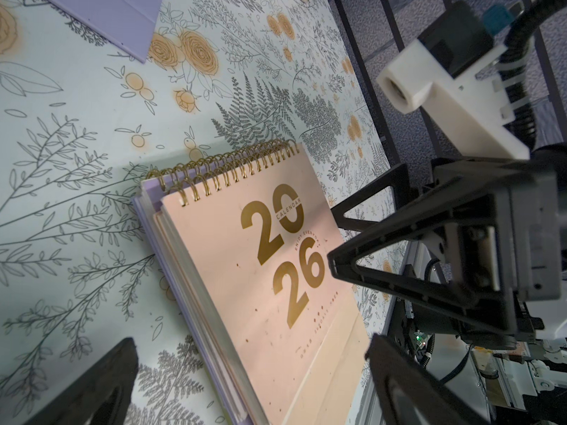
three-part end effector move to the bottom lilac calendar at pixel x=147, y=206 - Left 55 mm; up 33 mm; forward 53 mm
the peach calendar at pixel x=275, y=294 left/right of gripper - Right
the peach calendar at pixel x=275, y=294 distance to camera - 153 mm
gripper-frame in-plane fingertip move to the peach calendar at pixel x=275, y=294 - Right 15 mm; down 26 mm
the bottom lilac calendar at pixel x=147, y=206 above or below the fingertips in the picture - Above
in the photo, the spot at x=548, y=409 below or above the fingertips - Below
